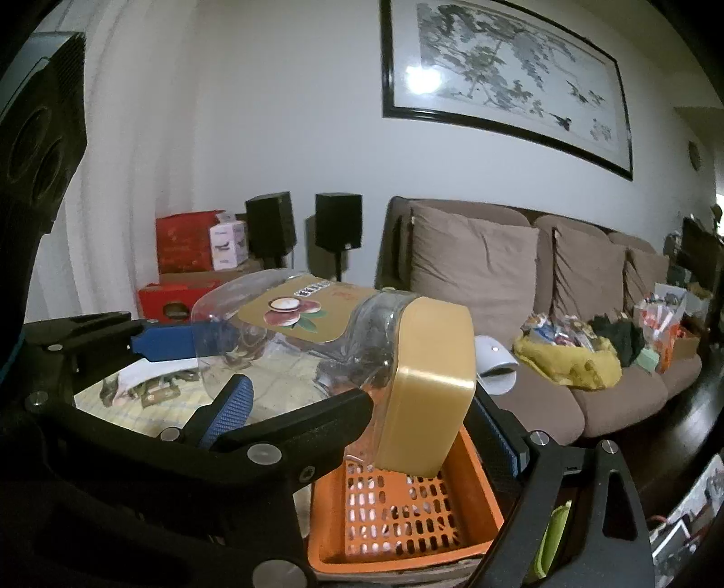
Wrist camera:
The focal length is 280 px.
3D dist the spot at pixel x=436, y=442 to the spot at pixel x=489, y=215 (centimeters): 115.5
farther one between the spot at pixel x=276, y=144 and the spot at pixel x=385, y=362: spot at pixel x=276, y=144
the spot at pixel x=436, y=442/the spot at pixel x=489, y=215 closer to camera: spot at pixel x=436, y=442
